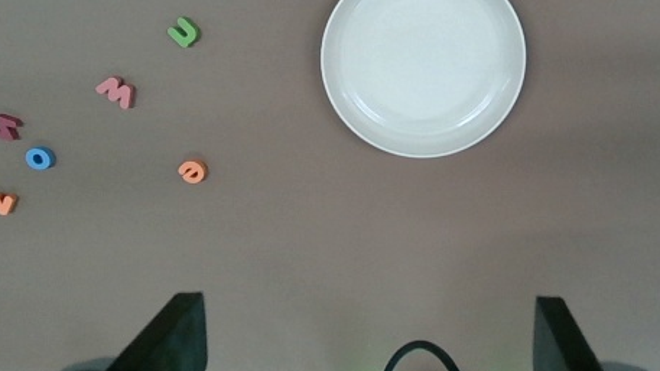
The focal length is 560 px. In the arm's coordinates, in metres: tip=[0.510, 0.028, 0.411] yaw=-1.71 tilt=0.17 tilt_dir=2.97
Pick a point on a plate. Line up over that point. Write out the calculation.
Plate: at (423, 42)
Going straight down, the gripper lands at: (398, 50)
Gap right in the image ≈ 0.025 m
Gap up in the image ≈ 0.008 m
Image right, in the arm's axes = (cos(yaw), sin(yaw)) = (cos(-1.71), sin(-1.71)) = (-0.139, -0.990)
Image up, in the arm's axes = (-sin(yaw), cos(yaw)) = (0.990, -0.139)
Move = gap right × image right + gap up × image up = 0.025 × (-0.139, -0.990) + 0.008 × (0.990, -0.139) = (0.004, -0.026) m
Goal = tip + move = (0.510, 0.028) + (0.004, -0.026) = (0.514, 0.002) m
Distance to move = √(0.004² + (-0.026)²) = 0.026 m
Lined up before the move (within 0.02 m)? 0.026 ≥ 0.02, so no
